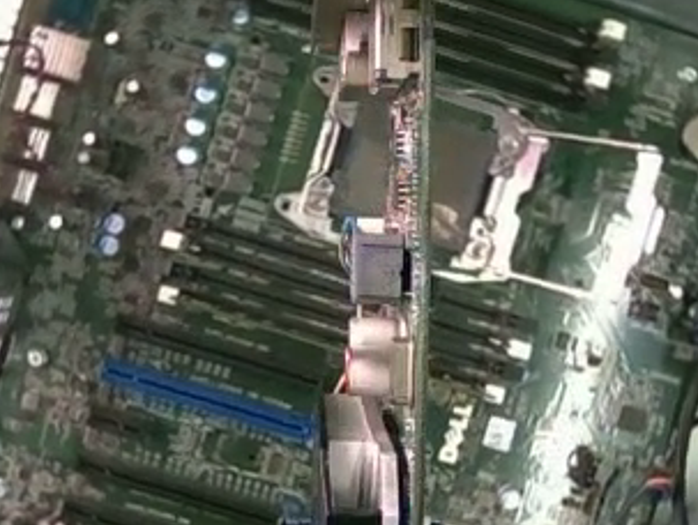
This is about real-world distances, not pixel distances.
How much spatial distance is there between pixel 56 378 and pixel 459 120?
0.202m

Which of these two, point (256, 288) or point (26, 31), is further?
point (256, 288)

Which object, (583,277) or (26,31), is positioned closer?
(26,31)

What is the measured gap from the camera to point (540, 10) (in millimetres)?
383

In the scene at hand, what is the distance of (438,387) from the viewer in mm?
386

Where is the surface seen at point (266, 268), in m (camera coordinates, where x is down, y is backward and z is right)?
(0.003, -0.382, -0.035)

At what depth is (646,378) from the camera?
38.9cm

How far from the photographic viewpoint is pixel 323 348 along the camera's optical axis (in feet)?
1.254

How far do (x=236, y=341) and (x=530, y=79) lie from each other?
0.543 feet

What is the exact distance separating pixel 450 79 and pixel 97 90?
0.148m

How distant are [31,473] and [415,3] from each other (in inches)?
12.20

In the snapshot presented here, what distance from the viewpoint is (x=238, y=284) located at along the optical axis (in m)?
0.380

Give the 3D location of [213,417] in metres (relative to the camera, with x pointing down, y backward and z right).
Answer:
(0.066, -0.382, -0.058)

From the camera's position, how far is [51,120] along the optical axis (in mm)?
363

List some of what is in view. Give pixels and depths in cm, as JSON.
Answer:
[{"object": "gpu", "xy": [367, 505], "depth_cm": 13.1}, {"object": "motherboard", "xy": [160, 137], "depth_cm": 38.1}]

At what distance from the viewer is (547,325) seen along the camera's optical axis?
1.268 feet

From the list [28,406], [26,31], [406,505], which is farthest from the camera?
[28,406]

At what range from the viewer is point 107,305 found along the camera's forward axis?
0.381 metres
